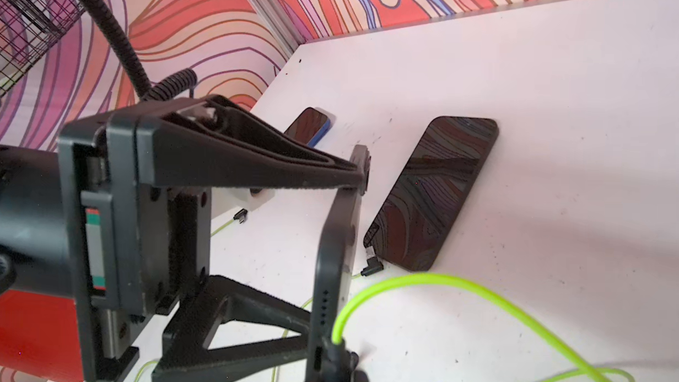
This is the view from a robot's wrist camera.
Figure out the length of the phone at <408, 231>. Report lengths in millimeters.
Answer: 151 mm.
